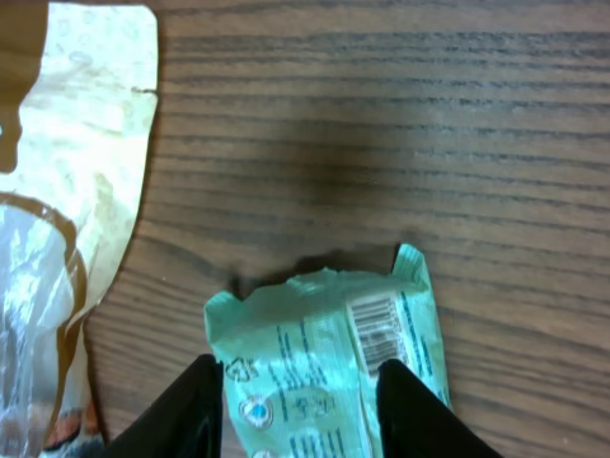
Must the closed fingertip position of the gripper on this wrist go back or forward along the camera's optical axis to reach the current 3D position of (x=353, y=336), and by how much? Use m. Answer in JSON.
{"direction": "forward", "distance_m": 0.025}

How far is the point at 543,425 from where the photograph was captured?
150 mm

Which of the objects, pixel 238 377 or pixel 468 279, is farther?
pixel 468 279

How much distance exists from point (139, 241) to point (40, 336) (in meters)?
0.049

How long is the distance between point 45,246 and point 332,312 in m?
0.109

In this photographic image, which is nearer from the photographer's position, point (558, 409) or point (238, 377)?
point (238, 377)

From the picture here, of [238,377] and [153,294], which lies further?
[153,294]

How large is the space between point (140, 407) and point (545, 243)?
0.171 m

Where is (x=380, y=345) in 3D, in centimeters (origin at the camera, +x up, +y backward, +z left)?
(-3.4, -12.1, -2.2)

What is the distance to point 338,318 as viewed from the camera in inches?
4.71

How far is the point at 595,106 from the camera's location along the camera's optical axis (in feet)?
0.434

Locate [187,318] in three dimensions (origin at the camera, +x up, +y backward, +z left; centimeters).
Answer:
(-3.6, -16.5, 4.7)

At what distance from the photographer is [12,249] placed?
151 mm

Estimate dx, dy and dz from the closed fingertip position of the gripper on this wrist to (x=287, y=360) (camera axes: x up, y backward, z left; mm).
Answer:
(-4, -26, 6)

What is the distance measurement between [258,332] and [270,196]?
0.171 feet

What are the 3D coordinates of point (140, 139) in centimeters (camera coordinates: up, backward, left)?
(3.3, -15.0, 6.0)

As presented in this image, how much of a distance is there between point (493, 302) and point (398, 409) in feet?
0.282

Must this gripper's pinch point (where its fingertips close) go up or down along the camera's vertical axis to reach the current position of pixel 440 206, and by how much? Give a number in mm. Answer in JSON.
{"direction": "up", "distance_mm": 42}

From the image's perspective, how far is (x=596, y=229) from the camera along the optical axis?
5.41 inches

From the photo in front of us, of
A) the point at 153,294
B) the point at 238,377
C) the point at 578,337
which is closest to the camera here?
the point at 238,377

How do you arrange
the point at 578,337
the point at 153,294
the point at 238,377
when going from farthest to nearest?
the point at 153,294 > the point at 578,337 > the point at 238,377

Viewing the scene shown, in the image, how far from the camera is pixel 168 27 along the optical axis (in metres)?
0.149

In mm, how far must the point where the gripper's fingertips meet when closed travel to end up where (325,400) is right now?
34

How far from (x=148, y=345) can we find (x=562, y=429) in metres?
0.162

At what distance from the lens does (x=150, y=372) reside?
0.171m

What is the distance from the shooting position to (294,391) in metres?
0.124

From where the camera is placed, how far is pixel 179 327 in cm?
16.6
